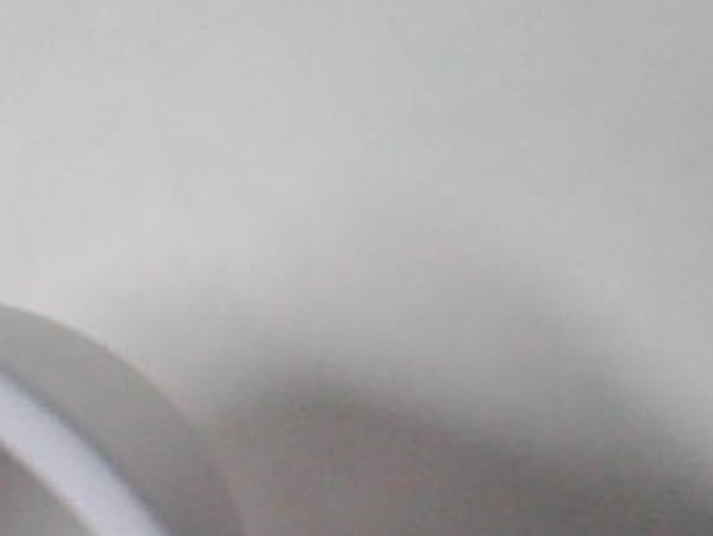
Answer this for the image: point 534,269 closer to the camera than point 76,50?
yes

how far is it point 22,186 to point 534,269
100 millimetres or so.

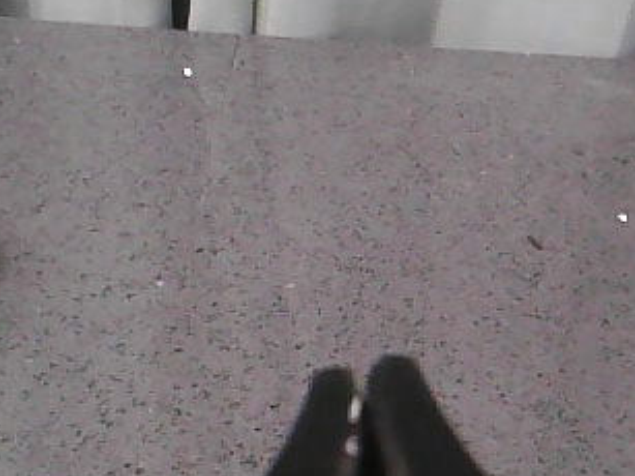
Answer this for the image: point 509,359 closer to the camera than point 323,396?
no

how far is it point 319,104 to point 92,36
157 millimetres or so.

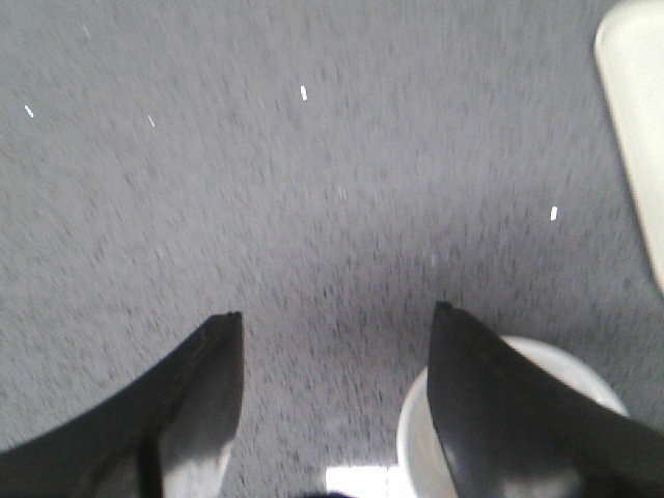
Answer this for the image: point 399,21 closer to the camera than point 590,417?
no

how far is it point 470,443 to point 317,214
274 millimetres or so.

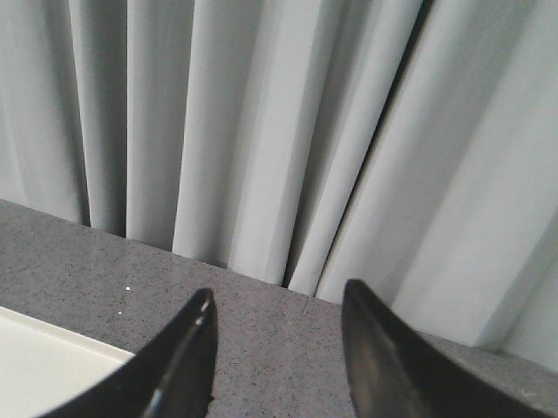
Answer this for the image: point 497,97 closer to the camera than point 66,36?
yes

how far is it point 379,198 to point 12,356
470 millimetres or so.

